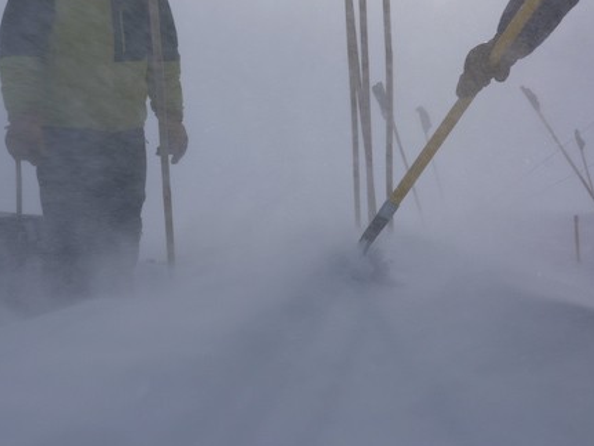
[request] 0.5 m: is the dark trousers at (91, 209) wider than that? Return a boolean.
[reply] false
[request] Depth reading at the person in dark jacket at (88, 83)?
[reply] The camera is 2.80 m from the person in dark jacket at (88, 83).
